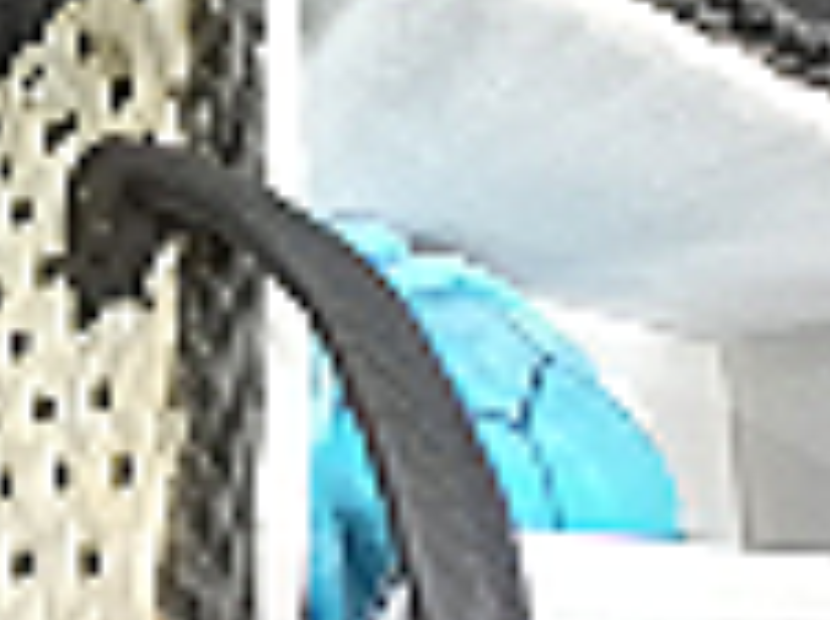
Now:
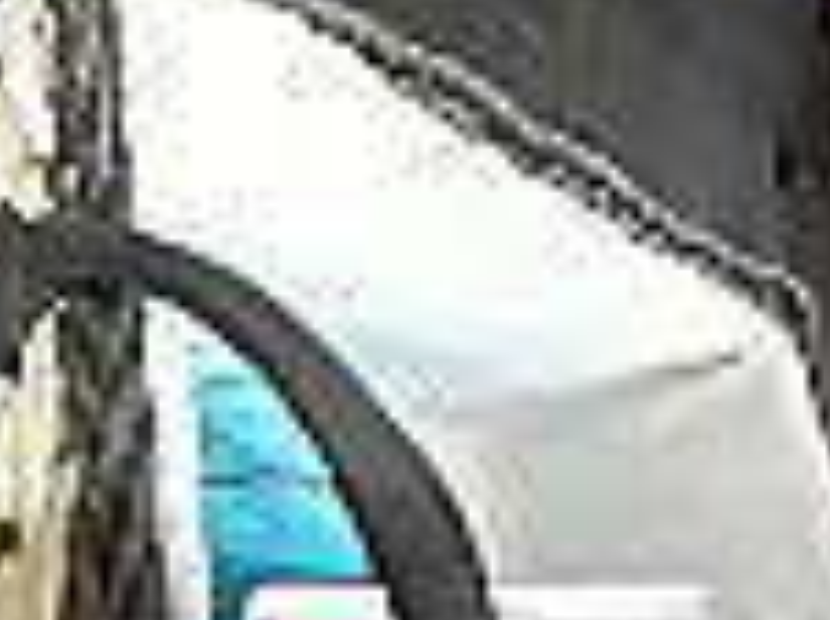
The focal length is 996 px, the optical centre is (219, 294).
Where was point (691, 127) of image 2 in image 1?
out of view
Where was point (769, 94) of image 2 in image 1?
out of view
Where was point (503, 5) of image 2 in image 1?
out of view
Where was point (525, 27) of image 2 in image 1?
out of view
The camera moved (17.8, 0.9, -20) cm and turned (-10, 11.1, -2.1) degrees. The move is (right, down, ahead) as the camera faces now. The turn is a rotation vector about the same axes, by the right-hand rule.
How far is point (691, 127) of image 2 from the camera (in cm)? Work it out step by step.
In image 1: out of view, so can't triangulate
Estimated depth: about 132.0 cm
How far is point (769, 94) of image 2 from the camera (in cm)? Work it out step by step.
In image 1: out of view, so can't triangulate
Estimated depth: about 151.3 cm
